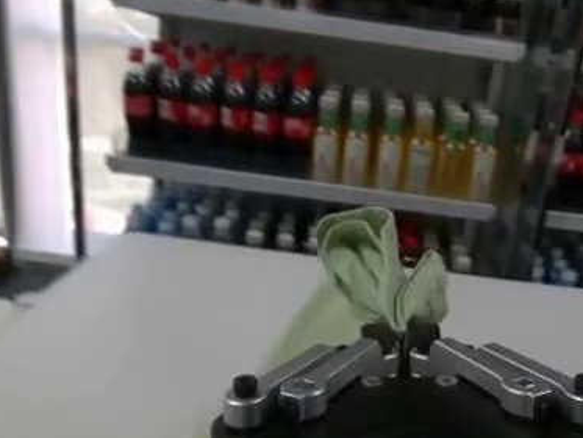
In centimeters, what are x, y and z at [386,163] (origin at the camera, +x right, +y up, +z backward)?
(21.6, 12.4, -113.9)

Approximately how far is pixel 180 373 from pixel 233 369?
43 millimetres

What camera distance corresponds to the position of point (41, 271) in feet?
6.81

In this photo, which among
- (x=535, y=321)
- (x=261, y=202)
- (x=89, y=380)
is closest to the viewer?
(x=89, y=380)

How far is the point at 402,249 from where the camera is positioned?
1.18 m

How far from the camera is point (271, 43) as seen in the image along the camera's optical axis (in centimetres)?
138.6

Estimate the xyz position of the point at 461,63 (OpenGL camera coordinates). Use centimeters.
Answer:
(46.0, 42.0, -133.1)

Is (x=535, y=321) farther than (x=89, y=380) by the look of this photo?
Yes

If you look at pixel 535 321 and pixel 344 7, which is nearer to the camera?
pixel 535 321

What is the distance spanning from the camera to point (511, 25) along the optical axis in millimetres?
1045

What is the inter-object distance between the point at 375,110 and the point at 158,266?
0.70m

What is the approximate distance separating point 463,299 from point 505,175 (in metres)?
0.60

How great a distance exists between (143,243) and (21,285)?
1543mm

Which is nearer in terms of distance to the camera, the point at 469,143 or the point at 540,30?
the point at 540,30

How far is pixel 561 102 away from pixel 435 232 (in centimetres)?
49.2

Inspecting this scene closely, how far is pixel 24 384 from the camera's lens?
1.418 ft

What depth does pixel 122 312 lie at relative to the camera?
1.737ft

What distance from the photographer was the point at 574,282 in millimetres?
1157

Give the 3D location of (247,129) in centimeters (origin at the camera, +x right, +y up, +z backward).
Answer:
(-9.2, 19.9, -116.3)

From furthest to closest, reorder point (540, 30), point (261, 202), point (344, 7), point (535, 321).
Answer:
1. point (261, 202)
2. point (344, 7)
3. point (540, 30)
4. point (535, 321)

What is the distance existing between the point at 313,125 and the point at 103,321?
742 millimetres

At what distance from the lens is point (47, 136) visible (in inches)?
75.65

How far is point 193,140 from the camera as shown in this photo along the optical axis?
1200 millimetres
